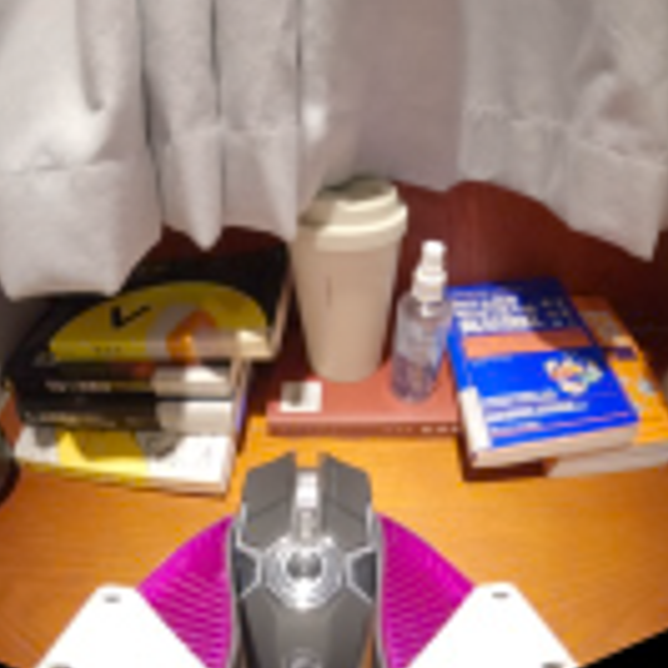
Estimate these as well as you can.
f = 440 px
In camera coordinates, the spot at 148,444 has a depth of 0.33 metres.
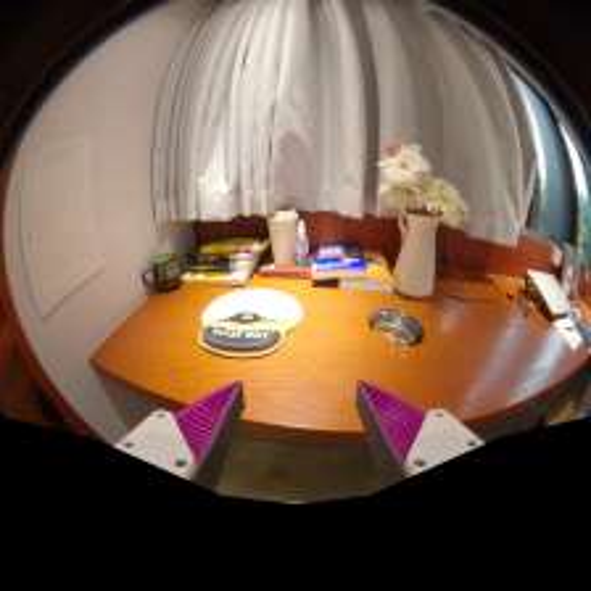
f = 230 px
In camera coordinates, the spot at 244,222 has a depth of 0.77 metres.
